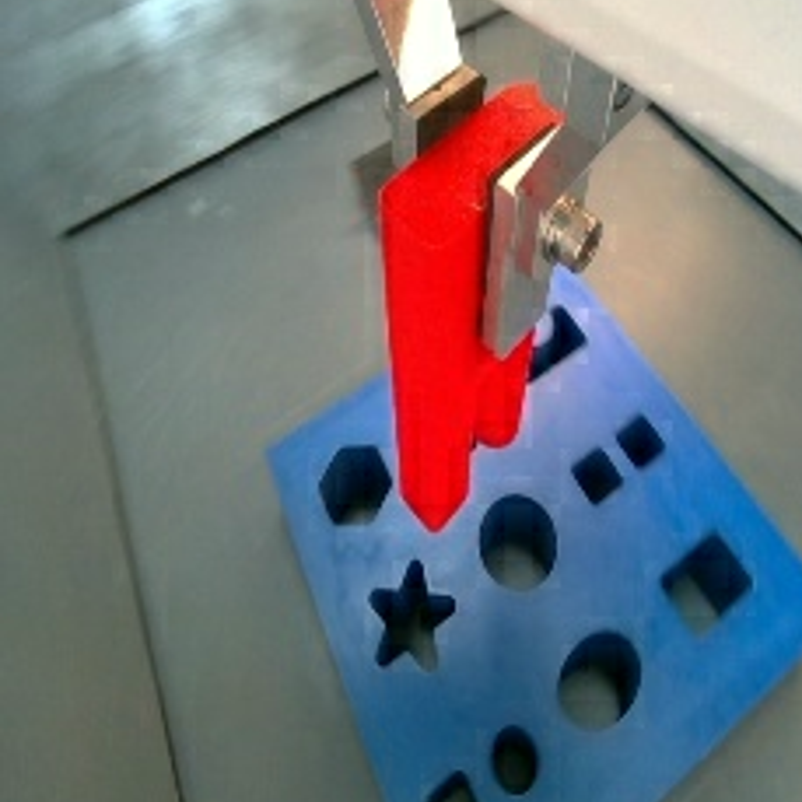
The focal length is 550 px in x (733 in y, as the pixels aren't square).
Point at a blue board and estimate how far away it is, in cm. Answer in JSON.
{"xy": [604, 604], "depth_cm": 28.4}
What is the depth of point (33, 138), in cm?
49.8
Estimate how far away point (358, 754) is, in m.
0.305
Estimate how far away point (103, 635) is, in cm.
31.7
